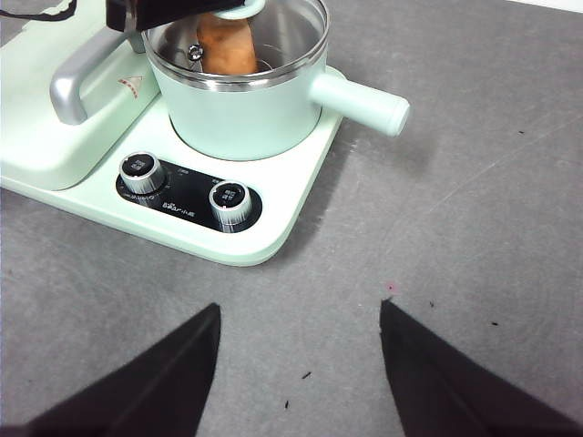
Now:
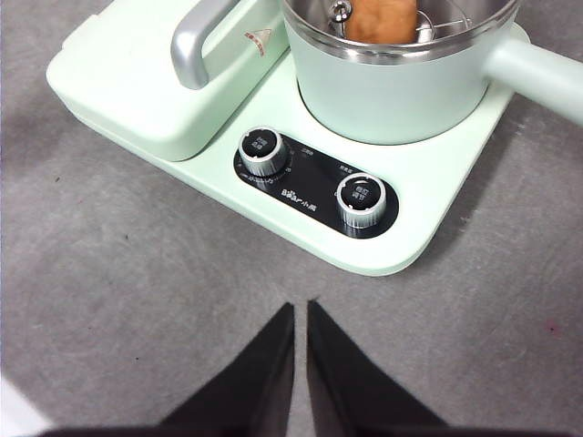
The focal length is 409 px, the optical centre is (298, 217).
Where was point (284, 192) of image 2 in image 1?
[165, 205]
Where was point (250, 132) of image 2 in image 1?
[129, 157]
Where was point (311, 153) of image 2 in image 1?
[187, 172]
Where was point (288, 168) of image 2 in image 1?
[167, 186]
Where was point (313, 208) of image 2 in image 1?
[192, 214]
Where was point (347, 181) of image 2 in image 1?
[217, 187]
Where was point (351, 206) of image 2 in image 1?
[222, 206]
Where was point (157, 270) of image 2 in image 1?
[44, 298]
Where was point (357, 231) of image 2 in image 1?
[231, 227]
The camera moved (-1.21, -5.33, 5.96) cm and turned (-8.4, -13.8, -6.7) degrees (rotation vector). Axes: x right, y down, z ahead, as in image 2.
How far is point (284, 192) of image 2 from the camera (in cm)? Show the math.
In image 1: (165, 205)
Lens distortion: small
Without the rotation = (165, 205) rotated by (8.4, 13.8, 6.7) degrees = (272, 137)
Parallax in y = 137 - 192 = -55 px
Pixels from centre = 137 - 217 = -80 px
Depth = (focal length * move down - pixels from centre * move ahead) / parallax = (409 * (-5.33) - (-80) * 5.96) / (-55) = (-2179.97 - (-476.8)) / (-55) = -1703.17 / (-55) = 31.0 cm
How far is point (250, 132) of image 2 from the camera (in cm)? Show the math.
In image 1: (129, 157)
Lens distortion: small
Without the rotation = (129, 157) rotated by (8.4, 13.8, 6.7) degrees = (243, 86)
Parallax in y = 86 - 132 = -46 px
Pixels from centre = 86 - 217 = -131 px
Depth = (focal length * move down - pixels from centre * move ahead) / parallax = (409 * (-5.33) - (-131) * 5.96) / (-46) = (-2179.97 - (-780.76)) / (-46) = -1399.21 / (-46) = 30.4 cm
